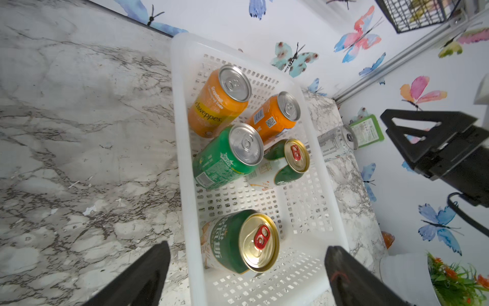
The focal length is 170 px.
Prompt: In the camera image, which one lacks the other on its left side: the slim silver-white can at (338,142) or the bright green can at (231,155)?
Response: the bright green can

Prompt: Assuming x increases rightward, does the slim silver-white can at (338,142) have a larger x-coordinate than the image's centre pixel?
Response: yes

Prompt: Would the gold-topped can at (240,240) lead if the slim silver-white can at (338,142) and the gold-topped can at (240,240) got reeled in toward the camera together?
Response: yes

